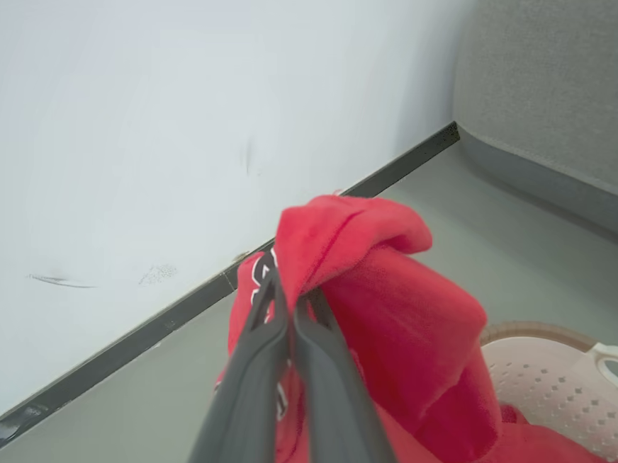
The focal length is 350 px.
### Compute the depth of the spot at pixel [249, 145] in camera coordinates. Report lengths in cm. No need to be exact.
42 cm

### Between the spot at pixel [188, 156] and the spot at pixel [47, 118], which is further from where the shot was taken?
the spot at pixel [188, 156]

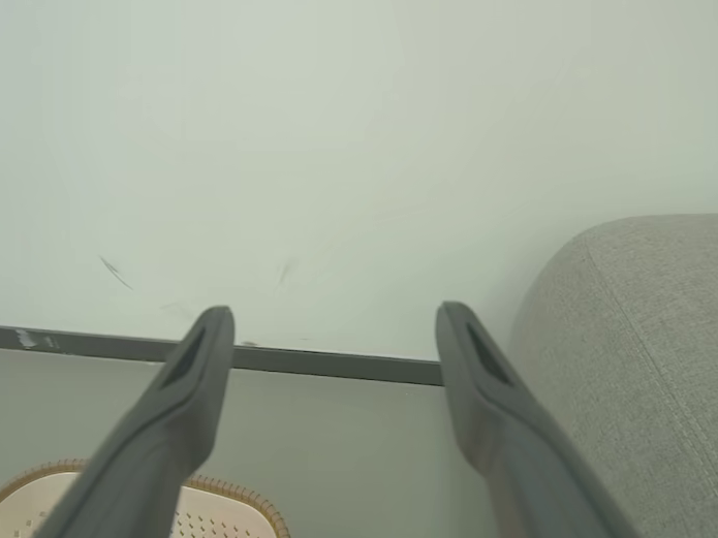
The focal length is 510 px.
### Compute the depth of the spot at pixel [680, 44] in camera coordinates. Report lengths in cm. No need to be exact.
49 cm

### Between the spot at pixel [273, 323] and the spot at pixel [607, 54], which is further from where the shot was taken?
the spot at pixel [273, 323]

